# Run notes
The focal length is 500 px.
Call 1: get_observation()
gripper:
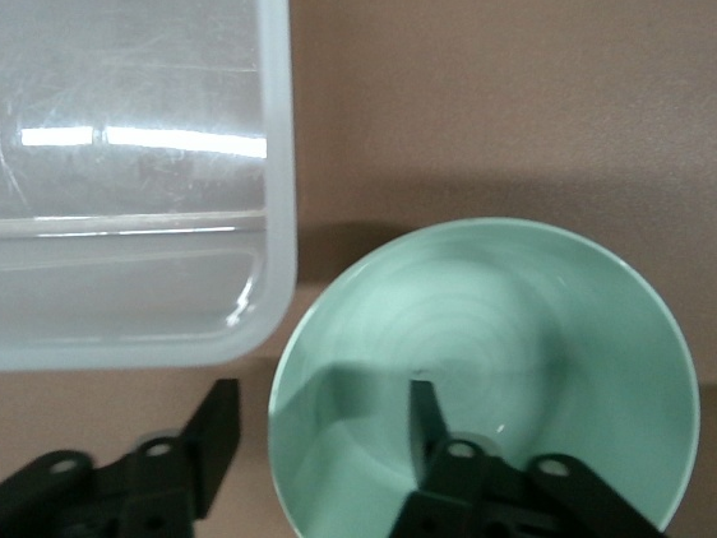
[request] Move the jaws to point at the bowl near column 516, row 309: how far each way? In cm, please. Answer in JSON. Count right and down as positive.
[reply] {"right_cm": 6.7, "down_cm": -3.6}
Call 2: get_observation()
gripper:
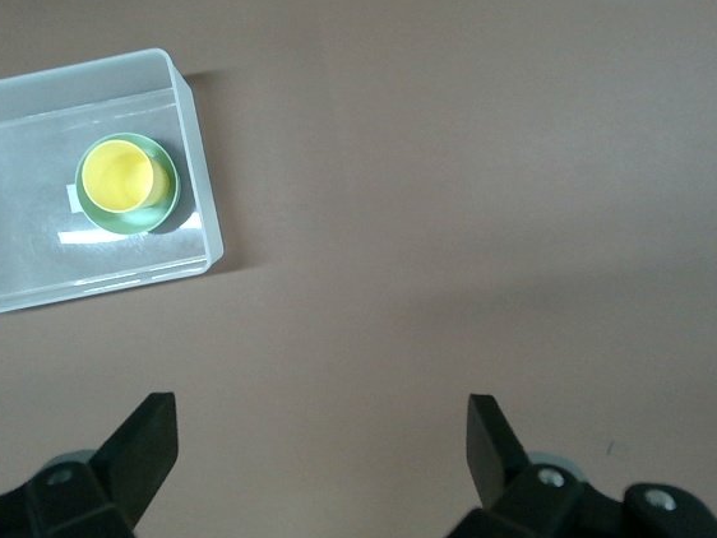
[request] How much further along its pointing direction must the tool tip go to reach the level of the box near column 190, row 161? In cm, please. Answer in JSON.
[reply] {"result_cm": 36.9}
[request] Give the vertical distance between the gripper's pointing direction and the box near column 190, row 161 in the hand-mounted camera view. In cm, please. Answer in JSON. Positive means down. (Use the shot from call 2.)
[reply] {"down_cm": -11.1}
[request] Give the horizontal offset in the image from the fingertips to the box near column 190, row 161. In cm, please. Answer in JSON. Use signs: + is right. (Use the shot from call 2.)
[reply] {"right_cm": -16.3}
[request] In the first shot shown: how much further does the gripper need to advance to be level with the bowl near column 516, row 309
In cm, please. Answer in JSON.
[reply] {"result_cm": 1.3}
